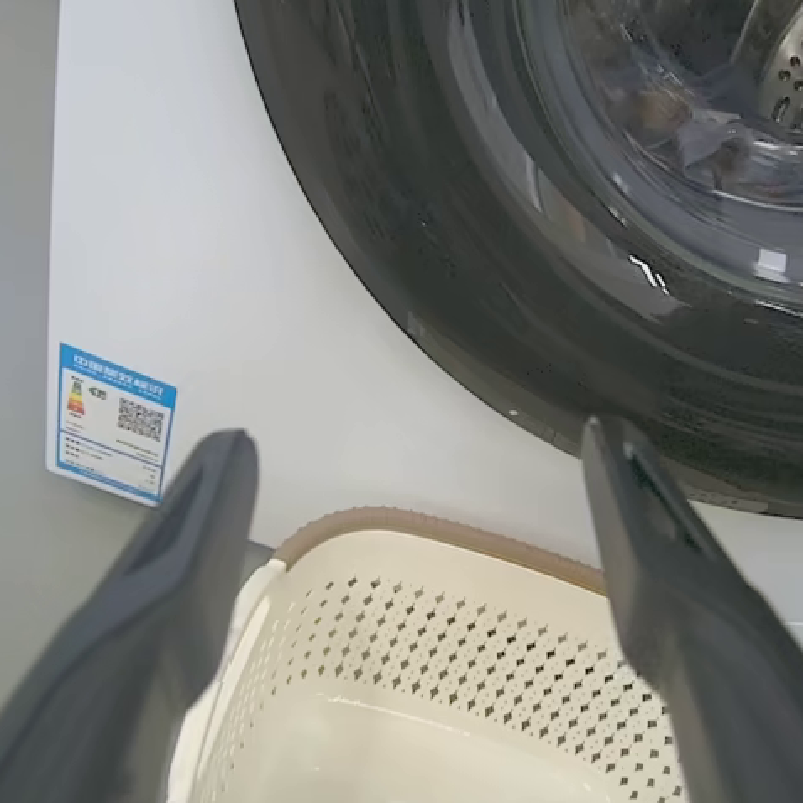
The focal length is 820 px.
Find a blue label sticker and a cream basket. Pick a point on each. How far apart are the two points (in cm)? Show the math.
Blue label sticker: pixel (113, 400), depth: about 44.4 cm
Cream basket: pixel (425, 694), depth: about 48.1 cm
Gap across the image: about 24.4 cm
Depth gap = 48.1 - 44.4 = 3.7 cm
Total distance = sqrt(gap across the image^2 + depth gap^2) = sqrt(24.4^2 + 3.7^2) = 24.7 cm
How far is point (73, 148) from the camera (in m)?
0.347
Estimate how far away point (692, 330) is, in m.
0.334
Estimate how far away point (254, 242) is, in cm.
35.9
